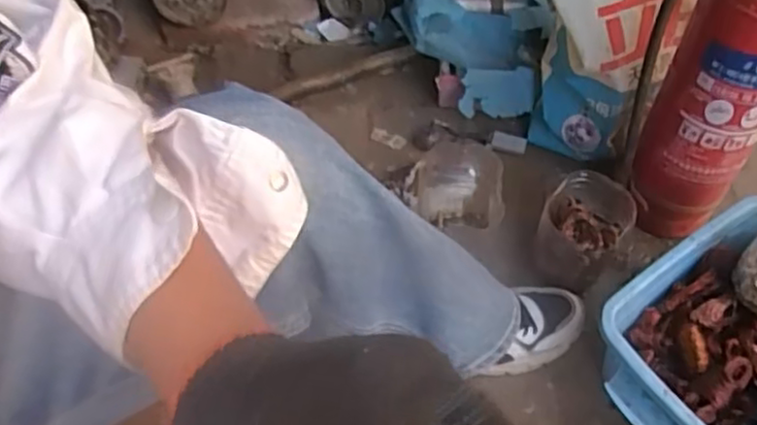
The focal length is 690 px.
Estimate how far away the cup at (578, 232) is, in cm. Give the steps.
Edge pixels: (610, 178), (550, 284)
True size ~ 14.8 cm
Size in pixels = sqrt((610 - 550)**2 + (284 - 178)**2) = 122 px
Depth = focal length * true size / size in pixels = 690 * 14.8 / 122 = 83.7 cm
